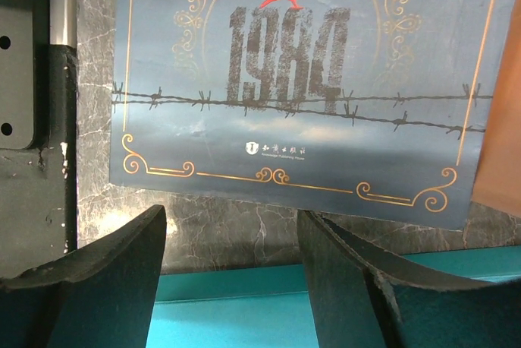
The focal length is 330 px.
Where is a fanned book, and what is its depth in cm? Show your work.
Location: (302, 98)
Endpoints: (112, 91), (489, 110)
Apparent size = √((489 - 112)² + (110 - 91)²) = 377 px
Real size ≈ 14.3 cm
Distance = focal length × real size / apparent size = 330 × 14.3 / 377 = 12.5 cm
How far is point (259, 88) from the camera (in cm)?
12.8
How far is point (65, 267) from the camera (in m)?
0.078
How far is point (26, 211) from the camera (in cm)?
17.1
